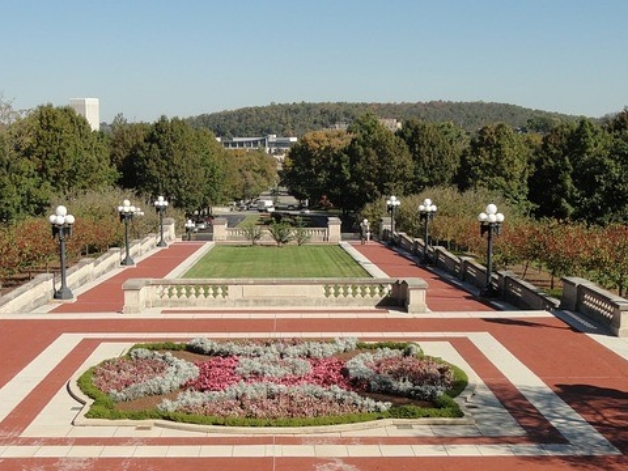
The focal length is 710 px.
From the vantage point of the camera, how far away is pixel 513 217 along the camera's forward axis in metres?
45.5

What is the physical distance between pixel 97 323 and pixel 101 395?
22.4 feet

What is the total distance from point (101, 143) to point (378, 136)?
28517 millimetres

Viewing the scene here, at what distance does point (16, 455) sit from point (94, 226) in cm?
2984

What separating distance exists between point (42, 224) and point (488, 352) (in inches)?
946

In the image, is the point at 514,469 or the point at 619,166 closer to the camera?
the point at 514,469

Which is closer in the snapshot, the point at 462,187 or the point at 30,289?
the point at 30,289

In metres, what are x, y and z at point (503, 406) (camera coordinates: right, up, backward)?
(3.35, -3.03, -12.81)

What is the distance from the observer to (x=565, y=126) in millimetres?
68423

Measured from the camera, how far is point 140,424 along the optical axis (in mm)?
11570

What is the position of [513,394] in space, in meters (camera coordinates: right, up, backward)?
(3.71, -2.96, -13.43)

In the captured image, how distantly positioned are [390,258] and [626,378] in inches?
1024

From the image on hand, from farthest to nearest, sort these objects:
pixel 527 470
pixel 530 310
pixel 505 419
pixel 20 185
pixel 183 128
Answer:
pixel 183 128 > pixel 20 185 > pixel 530 310 > pixel 505 419 > pixel 527 470

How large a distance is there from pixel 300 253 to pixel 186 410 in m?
32.5

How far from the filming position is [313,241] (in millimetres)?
52171

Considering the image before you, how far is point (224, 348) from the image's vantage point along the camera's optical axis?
51.6 feet

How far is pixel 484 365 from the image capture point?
1536 centimetres

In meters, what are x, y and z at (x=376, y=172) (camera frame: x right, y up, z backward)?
(6.32, 6.47, -72.84)

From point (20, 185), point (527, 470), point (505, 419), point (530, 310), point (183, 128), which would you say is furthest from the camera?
point (183, 128)

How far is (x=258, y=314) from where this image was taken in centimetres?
2057

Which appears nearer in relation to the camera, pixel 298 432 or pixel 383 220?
pixel 298 432

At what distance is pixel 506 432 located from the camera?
1161 cm

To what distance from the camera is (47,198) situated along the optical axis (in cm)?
5379
